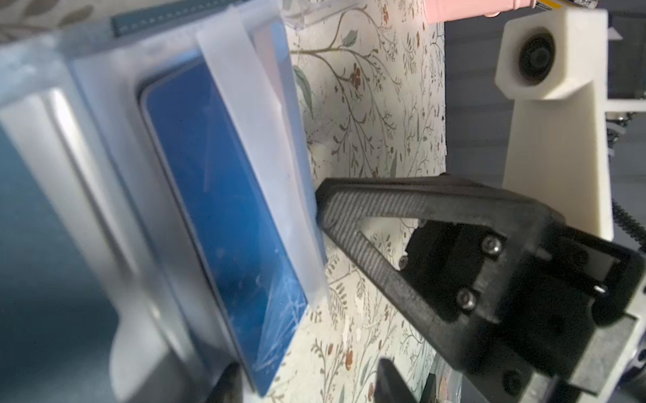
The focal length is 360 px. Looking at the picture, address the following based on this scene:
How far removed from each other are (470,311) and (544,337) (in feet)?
0.08

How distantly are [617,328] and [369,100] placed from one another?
0.587 feet

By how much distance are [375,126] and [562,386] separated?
0.594 ft

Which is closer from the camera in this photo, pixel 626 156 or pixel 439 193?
pixel 439 193

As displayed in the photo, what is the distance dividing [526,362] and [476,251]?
3.7 centimetres

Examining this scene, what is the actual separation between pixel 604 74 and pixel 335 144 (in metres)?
0.12

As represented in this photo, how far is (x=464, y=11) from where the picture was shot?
419 millimetres

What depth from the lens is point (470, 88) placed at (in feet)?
2.06

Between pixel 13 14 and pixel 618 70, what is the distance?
0.616 ft

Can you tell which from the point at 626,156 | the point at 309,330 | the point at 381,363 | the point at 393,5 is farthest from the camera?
the point at 626,156

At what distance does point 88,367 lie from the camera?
69 millimetres

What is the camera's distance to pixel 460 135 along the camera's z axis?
2.110 ft

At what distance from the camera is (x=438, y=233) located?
0.539 ft

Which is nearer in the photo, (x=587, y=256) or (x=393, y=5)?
(x=587, y=256)

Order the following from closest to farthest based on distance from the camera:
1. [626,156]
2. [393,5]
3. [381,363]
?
[381,363] < [393,5] < [626,156]

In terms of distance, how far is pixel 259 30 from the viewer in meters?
0.09

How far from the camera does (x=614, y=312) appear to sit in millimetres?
122

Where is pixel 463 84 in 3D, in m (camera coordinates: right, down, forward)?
(0.243, -0.194, 0.631)

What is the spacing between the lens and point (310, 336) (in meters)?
0.18

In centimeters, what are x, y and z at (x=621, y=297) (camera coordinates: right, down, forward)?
(9.5, 2.8, 12.2)

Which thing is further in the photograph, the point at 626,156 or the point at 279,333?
the point at 626,156

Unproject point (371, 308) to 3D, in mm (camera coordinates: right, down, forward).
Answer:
(34, 71, 269)

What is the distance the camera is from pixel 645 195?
1.806ft
